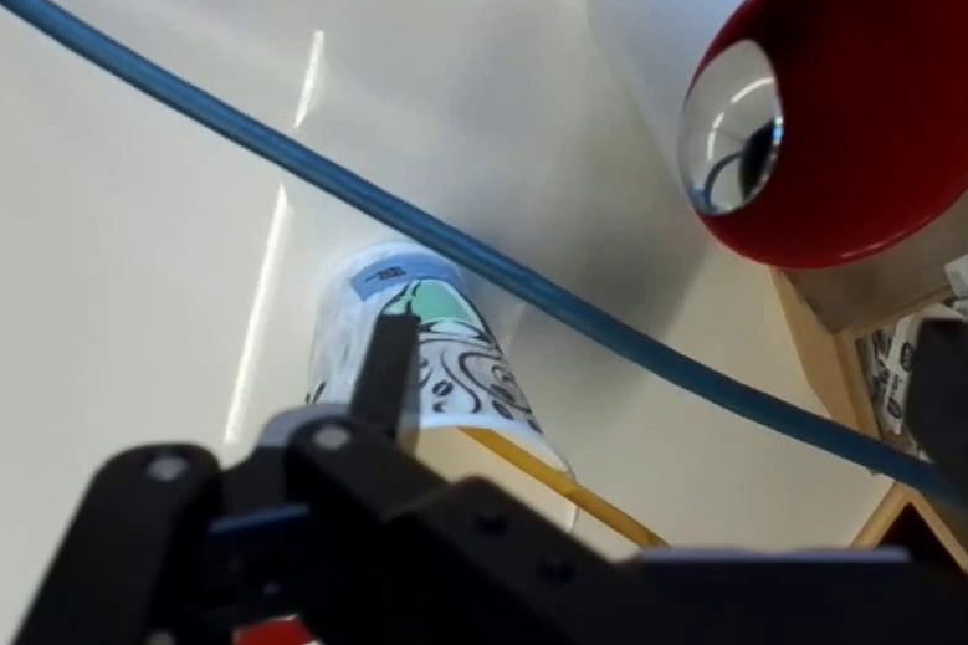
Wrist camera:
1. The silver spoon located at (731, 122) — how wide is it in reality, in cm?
2.2 cm wide.
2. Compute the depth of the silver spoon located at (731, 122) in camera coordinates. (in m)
About 0.209 m.
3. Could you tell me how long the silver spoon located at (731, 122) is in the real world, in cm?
close to 3.8 cm
